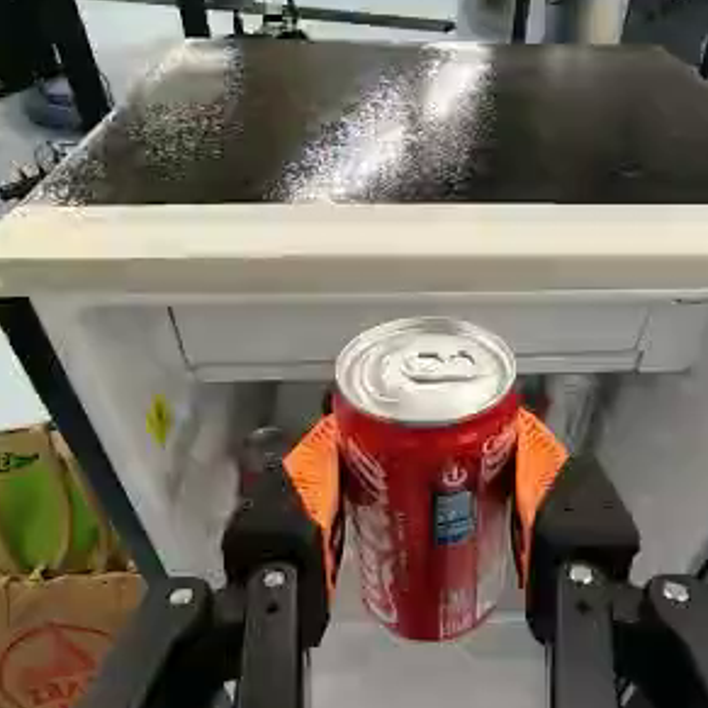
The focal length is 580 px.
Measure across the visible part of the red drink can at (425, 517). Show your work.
Physical span ~ 11.4 cm
Edges: (425, 317), (425, 638)
Span in the image = 638 - 317 = 321 px
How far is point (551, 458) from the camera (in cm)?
16.9
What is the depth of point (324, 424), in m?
0.184
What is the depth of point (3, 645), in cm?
64.1
